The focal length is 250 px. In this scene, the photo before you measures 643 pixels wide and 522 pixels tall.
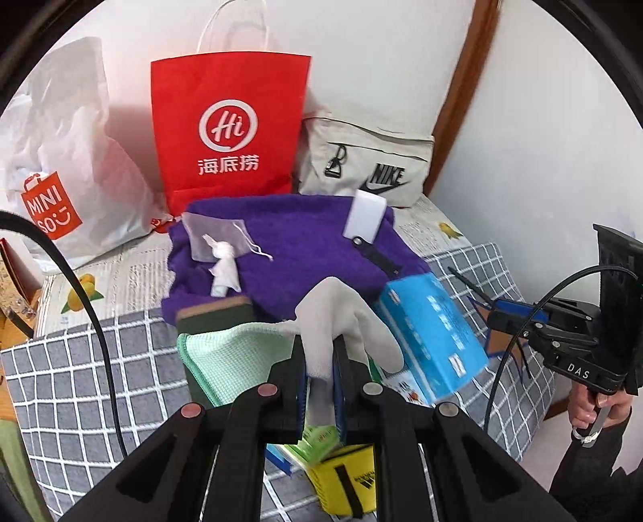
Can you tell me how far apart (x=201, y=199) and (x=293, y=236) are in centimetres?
16.7

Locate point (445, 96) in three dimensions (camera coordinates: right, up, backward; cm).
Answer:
(38.2, 54.7, -51.1)

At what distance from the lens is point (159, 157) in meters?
0.283

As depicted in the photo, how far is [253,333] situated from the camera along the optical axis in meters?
0.126

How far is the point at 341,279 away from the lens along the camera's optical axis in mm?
349

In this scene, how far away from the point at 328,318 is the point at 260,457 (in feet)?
0.245

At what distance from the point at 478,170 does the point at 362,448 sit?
736 millimetres

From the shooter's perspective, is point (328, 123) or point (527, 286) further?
point (527, 286)

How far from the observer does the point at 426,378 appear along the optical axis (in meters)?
0.252

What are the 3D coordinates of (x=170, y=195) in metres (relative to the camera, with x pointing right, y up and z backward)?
(-0.244, 0.139, -0.342)

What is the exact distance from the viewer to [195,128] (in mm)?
272

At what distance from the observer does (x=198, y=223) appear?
12.42 inches

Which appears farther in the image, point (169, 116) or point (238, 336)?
point (169, 116)

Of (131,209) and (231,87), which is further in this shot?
(131,209)

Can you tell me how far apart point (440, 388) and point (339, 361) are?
0.681 ft

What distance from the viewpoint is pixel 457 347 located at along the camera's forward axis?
0.807 ft

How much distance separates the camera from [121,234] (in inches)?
10.89
